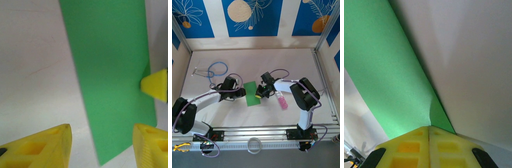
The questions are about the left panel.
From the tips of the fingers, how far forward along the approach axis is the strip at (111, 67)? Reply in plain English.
In the gripper's forward direction, the gap from the tips to the strip at (111, 67) measures 8.0 cm.

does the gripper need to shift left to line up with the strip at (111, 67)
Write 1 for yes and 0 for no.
0

